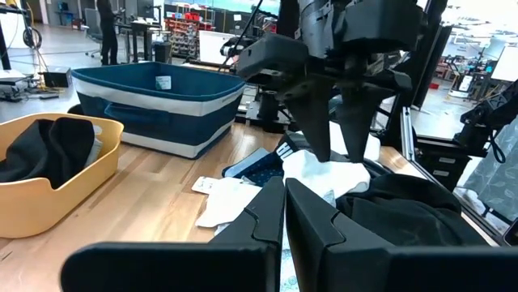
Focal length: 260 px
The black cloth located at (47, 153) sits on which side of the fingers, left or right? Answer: Left.
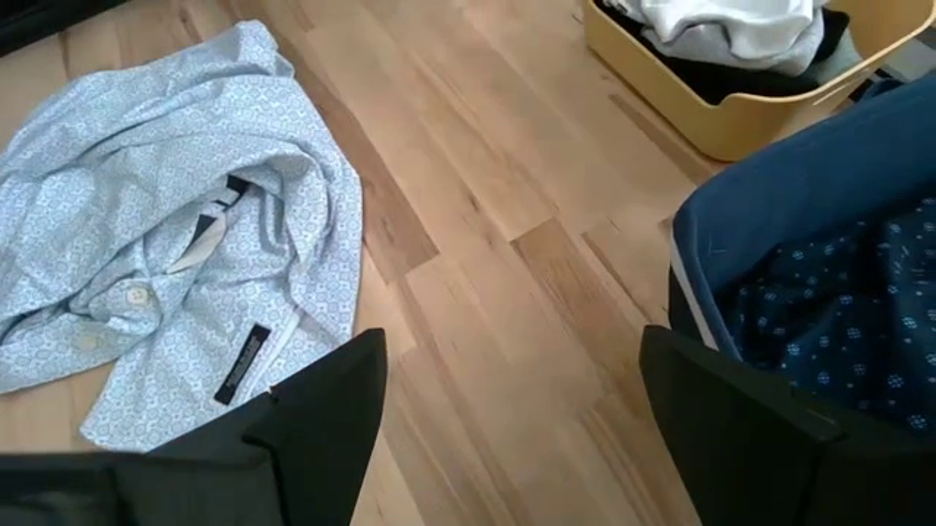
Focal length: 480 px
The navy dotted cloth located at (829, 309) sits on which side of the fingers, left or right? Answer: Right.
